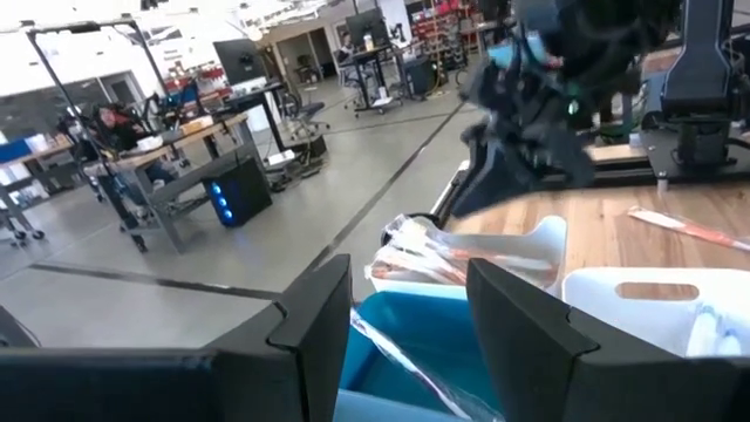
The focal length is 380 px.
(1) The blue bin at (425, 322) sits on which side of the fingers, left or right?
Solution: right
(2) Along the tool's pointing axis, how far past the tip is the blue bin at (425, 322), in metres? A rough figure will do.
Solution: ~0.23 metres
